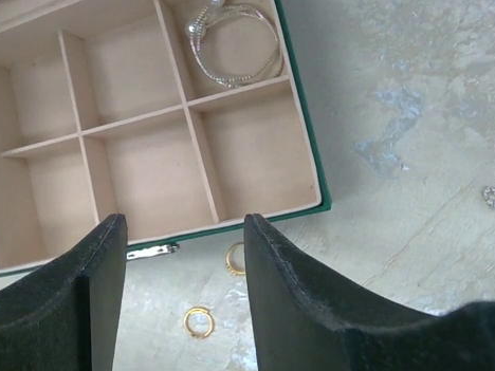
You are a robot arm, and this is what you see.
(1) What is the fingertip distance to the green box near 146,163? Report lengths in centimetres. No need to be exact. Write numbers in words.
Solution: Twenty centimetres.
